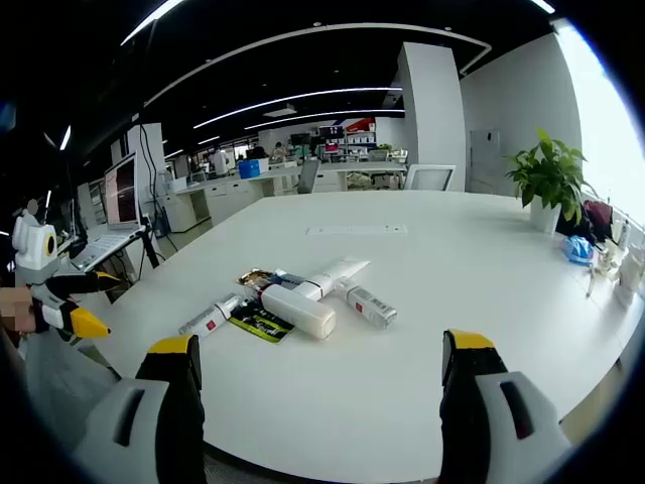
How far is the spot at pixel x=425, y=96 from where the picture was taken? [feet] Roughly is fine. Maybe 6 feet.
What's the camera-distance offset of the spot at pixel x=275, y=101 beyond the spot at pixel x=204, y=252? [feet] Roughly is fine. Depth difference is 12 feet.
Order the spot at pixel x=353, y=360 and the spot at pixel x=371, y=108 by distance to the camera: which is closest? The spot at pixel x=353, y=360, it seems.
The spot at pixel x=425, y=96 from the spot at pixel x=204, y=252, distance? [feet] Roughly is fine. It's about 9 feet.
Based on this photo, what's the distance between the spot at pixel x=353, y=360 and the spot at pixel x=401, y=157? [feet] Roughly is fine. I get 16 feet.
